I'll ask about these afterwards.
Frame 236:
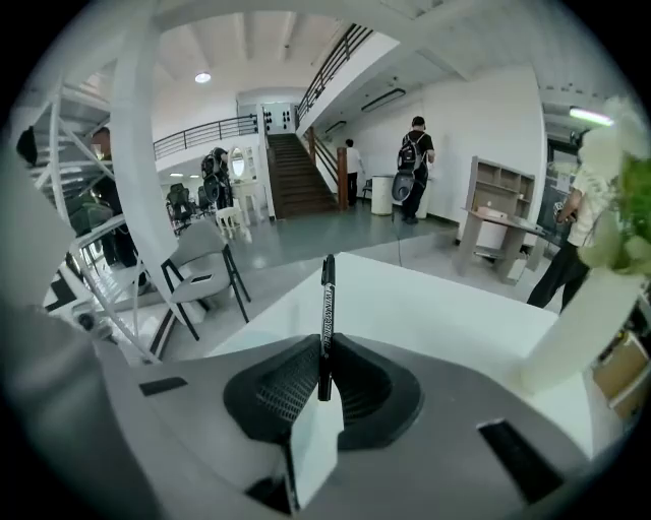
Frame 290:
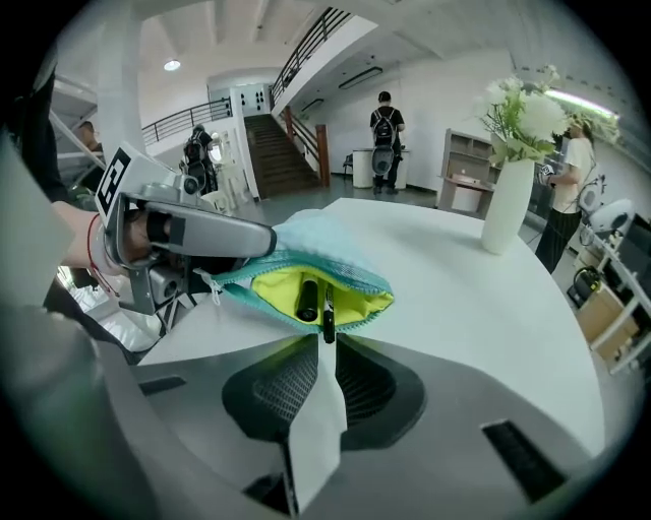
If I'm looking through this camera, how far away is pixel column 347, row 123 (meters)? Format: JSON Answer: {"value_m": 2.86}
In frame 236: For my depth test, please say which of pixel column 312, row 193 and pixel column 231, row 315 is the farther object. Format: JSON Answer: {"value": "pixel column 312, row 193"}
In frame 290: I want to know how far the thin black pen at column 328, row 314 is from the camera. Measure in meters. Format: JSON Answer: {"value_m": 0.11}
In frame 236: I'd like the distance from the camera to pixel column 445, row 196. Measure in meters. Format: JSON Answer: {"value_m": 2.16}
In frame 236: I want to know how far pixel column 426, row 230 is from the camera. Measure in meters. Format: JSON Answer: {"value_m": 2.02}
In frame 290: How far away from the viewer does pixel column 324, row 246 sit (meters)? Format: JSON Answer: {"value_m": 0.12}
